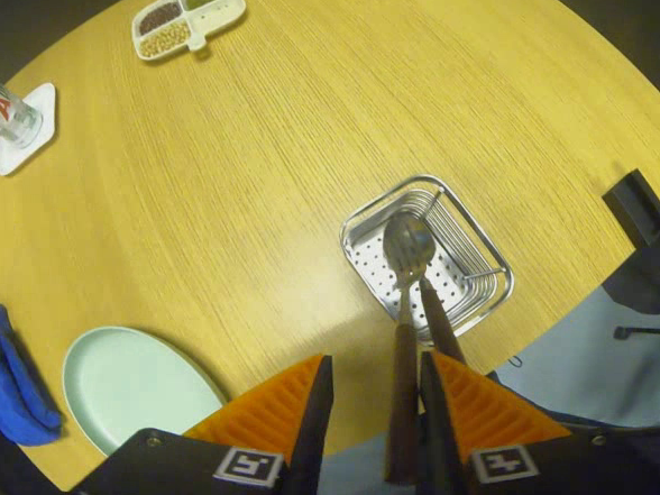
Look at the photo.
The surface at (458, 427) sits 8.8 cm from the camera.
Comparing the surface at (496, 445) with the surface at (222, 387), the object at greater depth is the surface at (222, 387).
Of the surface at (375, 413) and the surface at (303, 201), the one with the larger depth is the surface at (303, 201).
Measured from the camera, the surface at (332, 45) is 34.9 cm away.
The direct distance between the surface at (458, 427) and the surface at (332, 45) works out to 41.6 cm.
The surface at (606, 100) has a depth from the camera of 30.8 cm.
